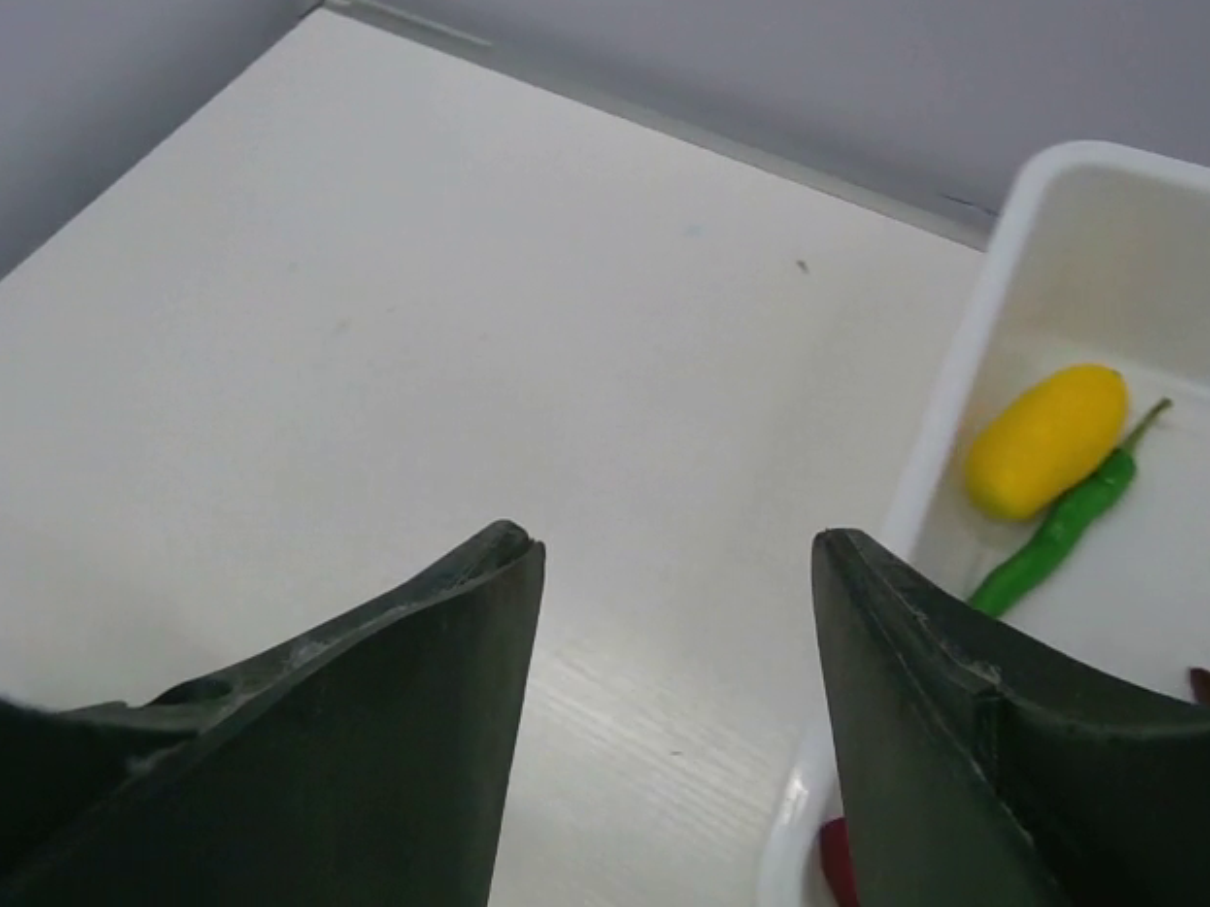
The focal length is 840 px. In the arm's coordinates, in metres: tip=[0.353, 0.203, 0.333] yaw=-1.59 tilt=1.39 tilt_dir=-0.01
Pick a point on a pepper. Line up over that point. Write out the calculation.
Pepper: at (1090, 498)
Going straight down, the gripper lands at: (716, 782)
Offset right in the picture ~ 0.211 m
Offset up in the picture ~ 0.145 m
Picture right, in the arm's axes = (cos(yaw), sin(yaw)) = (cos(-1.59), sin(-1.59)) = (-0.019, -1.000)
Picture up, in the arm's axes = (-sin(yaw), cos(yaw)) = (1.000, -0.019)
Move = offset right * picture right + offset up * picture up = 0.211 * (-0.019, -1.000) + 0.145 * (1.000, -0.019) = (0.141, -0.214) m
Target = tip + move = (0.353, 0.203) + (0.141, -0.214) = (0.494, -0.011) m
Distance to move = sqrt(0.141**2 + (-0.214)**2) = 0.256 m
Lined up to begin with (within 0.02 m)? 0.256 >= 0.02, so no
